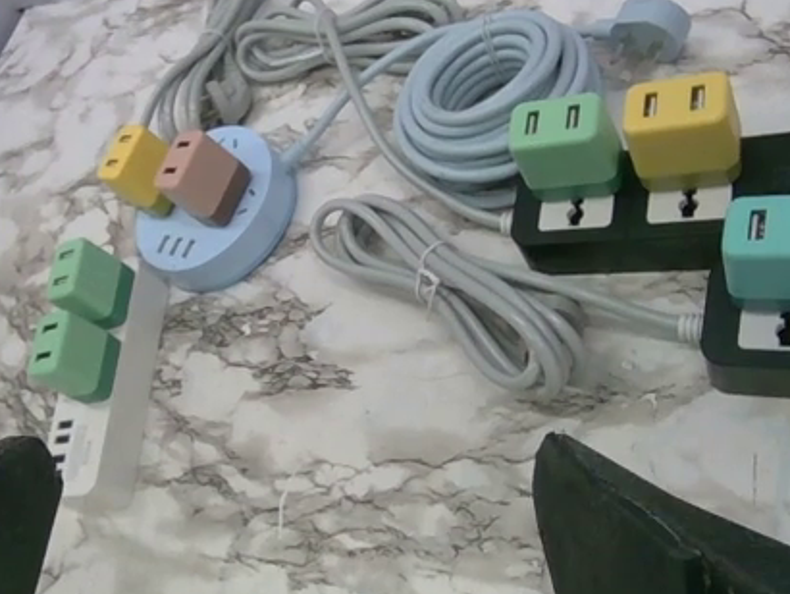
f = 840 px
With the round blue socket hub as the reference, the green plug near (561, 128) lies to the right in the picture.
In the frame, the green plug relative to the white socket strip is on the right.
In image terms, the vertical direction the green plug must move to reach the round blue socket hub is down.
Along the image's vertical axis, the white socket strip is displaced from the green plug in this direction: down.
